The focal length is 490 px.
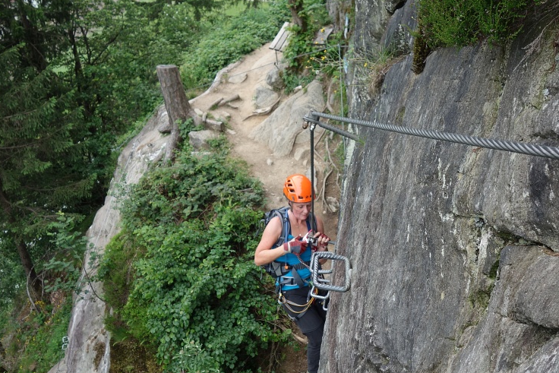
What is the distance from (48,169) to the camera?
15.7 metres

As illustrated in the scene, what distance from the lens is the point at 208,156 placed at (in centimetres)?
1091

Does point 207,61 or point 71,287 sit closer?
point 71,287

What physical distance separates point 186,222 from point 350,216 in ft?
14.0

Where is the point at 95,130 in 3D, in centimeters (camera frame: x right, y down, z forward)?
(-673, -206, 1856)

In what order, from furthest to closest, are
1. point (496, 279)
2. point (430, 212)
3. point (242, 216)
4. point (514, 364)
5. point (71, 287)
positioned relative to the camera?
point (71, 287), point (242, 216), point (430, 212), point (496, 279), point (514, 364)

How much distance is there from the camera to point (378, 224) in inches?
184

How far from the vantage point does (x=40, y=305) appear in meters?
15.7

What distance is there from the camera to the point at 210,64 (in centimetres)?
1699

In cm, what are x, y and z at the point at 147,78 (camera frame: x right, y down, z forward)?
(-495, -407, 1898)

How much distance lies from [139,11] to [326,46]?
1075 cm

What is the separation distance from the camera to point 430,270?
12.5ft

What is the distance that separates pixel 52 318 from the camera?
14098 mm

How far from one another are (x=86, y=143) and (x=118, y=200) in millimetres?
6437

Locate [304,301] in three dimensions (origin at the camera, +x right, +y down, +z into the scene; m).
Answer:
(0.33, 1.51, 6.41)

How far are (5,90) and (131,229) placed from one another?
23.5 feet

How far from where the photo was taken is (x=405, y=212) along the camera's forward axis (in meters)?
4.19

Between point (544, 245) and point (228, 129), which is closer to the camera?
point (544, 245)

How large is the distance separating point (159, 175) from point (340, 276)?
20.5 feet

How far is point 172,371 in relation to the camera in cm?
814

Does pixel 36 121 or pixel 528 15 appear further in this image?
pixel 36 121

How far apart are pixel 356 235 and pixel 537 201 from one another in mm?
2378

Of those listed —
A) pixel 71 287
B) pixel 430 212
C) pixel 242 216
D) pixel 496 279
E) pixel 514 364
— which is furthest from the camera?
pixel 71 287
